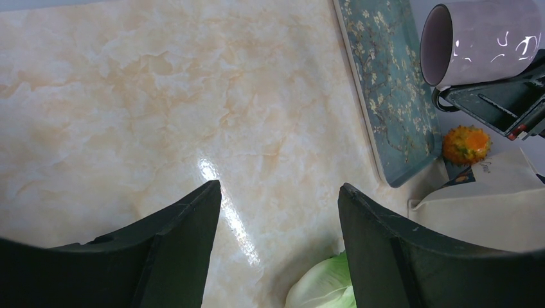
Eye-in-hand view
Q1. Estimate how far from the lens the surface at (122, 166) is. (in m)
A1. Approx. 0.301 m

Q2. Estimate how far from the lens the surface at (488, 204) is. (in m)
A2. Approx. 0.556 m

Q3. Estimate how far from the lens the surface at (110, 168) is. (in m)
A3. Approx. 0.294 m

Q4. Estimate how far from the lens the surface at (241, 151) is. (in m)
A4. Approx. 0.392 m

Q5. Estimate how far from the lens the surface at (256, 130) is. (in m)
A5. Approx. 0.411 m

